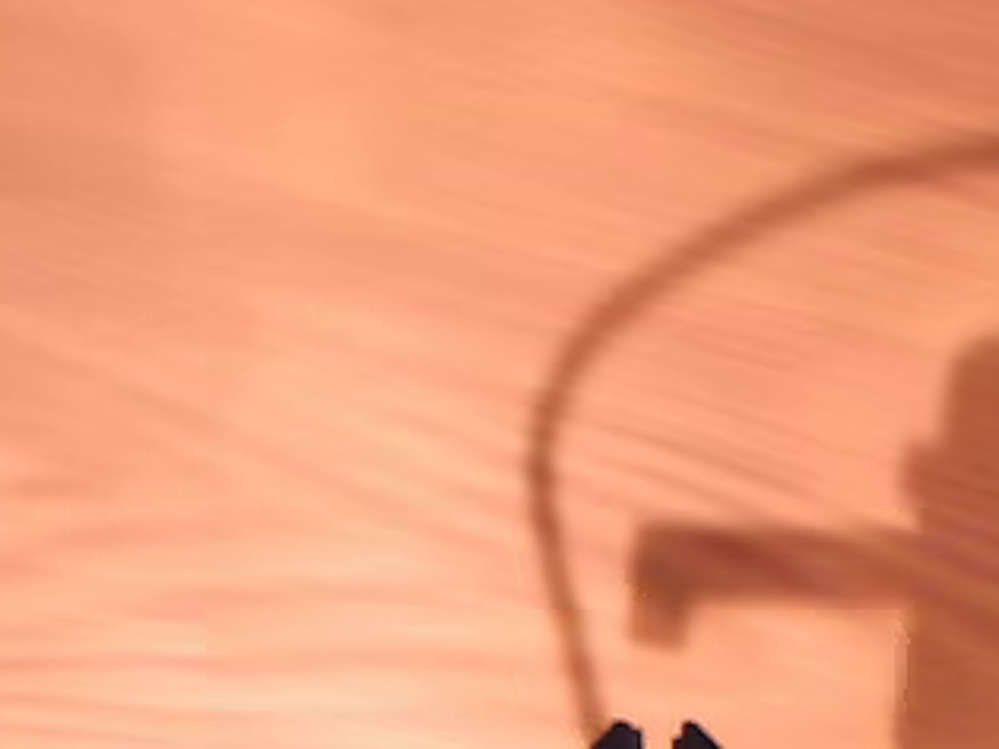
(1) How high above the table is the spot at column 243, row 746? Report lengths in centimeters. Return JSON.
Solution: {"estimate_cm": 0.0}
